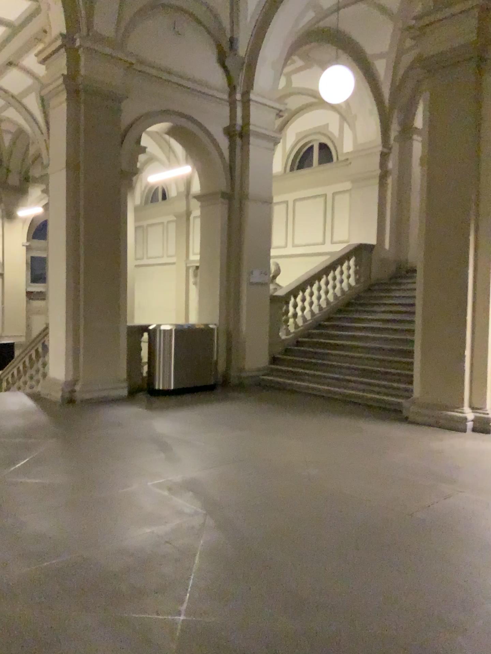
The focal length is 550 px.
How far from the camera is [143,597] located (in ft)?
8.24

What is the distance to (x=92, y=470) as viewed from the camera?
14.1 ft

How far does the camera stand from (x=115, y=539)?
311 centimetres

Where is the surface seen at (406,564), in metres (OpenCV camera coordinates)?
(0.85, 1.29, 2.88)

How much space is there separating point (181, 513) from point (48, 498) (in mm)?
955

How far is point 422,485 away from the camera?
4.10m

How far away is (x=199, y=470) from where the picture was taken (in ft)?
14.3

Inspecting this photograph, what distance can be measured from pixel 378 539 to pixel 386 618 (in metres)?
0.79

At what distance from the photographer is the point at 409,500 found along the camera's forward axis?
379 cm

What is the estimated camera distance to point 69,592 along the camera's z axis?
8.31ft

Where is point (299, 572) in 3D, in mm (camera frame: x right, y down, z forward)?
(277, 1277, 2760)

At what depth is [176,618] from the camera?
2.36 metres

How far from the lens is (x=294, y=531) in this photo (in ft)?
10.7

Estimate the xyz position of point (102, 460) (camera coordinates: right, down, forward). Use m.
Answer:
(-1.19, 1.17, 4.57)
